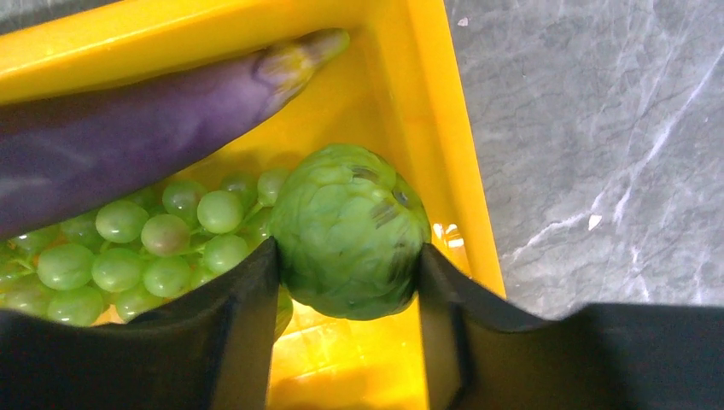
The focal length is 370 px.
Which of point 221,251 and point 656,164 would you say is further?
point 656,164

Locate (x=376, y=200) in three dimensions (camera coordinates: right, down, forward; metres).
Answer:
(0.002, -0.001, 0.117)

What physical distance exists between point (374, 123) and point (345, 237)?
0.088m

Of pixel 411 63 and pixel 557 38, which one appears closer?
pixel 411 63

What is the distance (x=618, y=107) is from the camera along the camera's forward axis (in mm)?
199

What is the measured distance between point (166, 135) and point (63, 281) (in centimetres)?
7.3

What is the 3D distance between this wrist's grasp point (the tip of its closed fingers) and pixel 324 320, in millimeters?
79

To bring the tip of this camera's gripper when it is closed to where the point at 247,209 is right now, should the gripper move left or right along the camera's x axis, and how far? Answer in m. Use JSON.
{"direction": "left", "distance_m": 0.049}

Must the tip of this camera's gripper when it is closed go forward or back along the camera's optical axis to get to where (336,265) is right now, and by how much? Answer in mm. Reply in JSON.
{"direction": "back", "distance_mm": 34}

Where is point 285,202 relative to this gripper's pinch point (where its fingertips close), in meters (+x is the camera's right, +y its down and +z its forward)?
(-0.022, -0.019, -0.023)

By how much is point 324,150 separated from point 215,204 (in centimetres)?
5.7

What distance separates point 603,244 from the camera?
0.711 feet

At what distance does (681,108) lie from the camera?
0.202 m

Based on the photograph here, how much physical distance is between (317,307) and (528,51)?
0.531 feet

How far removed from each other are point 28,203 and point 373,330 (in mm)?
165

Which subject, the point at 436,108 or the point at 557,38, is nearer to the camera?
the point at 436,108

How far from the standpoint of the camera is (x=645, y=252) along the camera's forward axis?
0.221 metres

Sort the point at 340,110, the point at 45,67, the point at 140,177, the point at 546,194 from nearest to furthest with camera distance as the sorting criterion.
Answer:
1. the point at 45,67
2. the point at 140,177
3. the point at 340,110
4. the point at 546,194

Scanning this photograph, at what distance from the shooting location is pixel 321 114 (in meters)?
0.181

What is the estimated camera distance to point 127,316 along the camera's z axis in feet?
0.520

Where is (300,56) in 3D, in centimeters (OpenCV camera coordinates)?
(-2.8, -6.0, 15.1)

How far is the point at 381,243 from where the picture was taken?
0.377 ft

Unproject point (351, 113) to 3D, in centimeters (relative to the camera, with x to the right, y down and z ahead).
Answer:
(-0.9, -4.4, 18.3)

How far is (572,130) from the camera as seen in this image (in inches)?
7.83

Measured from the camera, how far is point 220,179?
0.603 ft

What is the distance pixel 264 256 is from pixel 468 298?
0.060 meters

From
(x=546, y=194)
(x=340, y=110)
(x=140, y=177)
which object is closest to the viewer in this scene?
(x=140, y=177)
